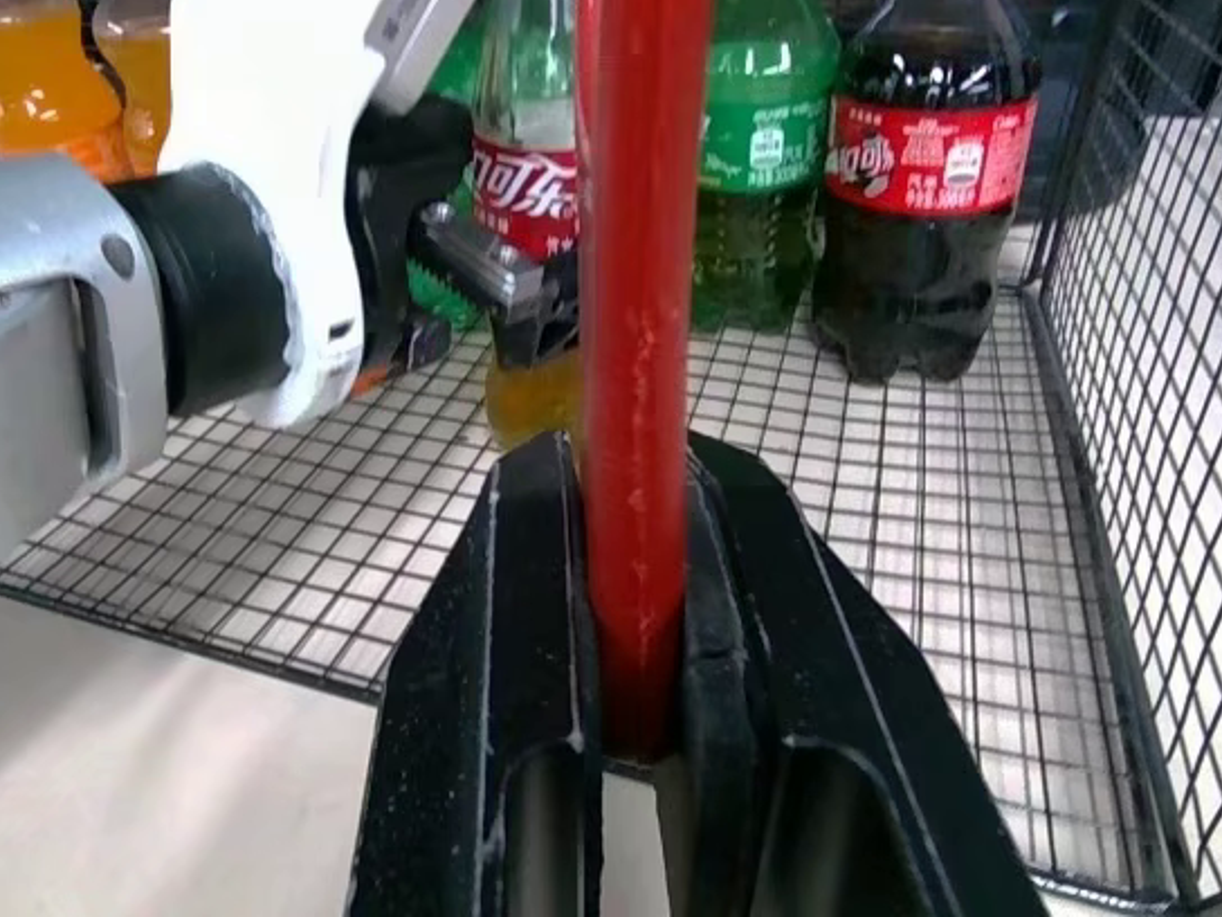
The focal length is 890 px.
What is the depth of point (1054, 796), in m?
0.189
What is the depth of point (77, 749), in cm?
21.5
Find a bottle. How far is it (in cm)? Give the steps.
Location: (931, 124)
Endpoints: (834, 114), (1027, 143)
Size in the image = √((1027 - 834)² + (143 - 114)²) = 195 px
Physical size ≈ 5.7 cm
Depth = focal length · physical size / size in the image = 890 · 5.7 / 195 = 26.0 cm
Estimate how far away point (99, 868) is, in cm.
19.1
